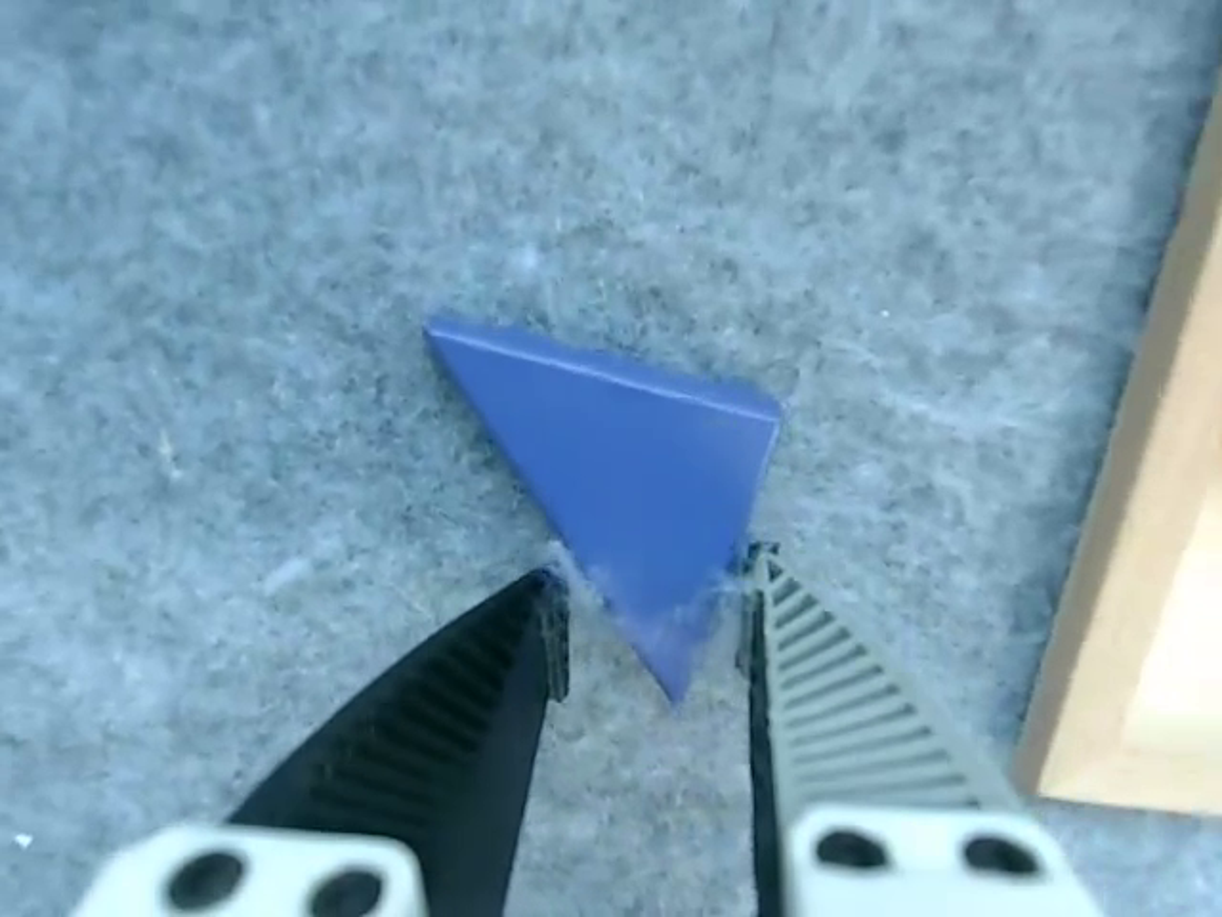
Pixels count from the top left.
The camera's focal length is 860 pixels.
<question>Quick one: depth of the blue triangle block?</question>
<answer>Roughly 11.0 cm from the viewpoint.</answer>
